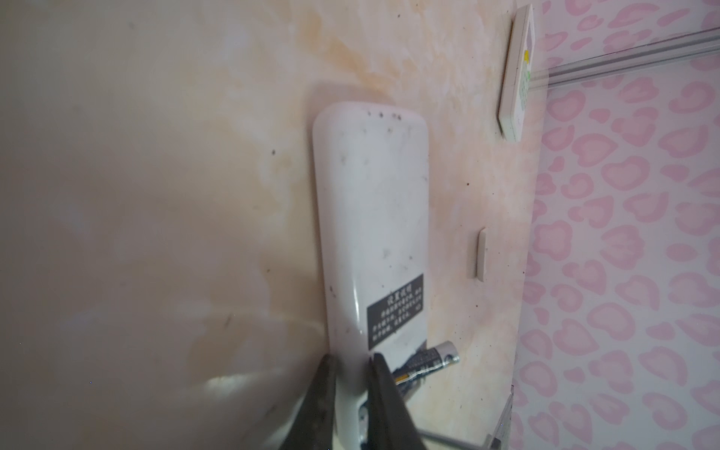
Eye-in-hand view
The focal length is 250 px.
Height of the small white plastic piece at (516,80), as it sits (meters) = 0.018
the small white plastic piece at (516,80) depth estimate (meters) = 0.259
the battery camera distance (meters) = 0.117
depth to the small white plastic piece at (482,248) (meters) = 0.257
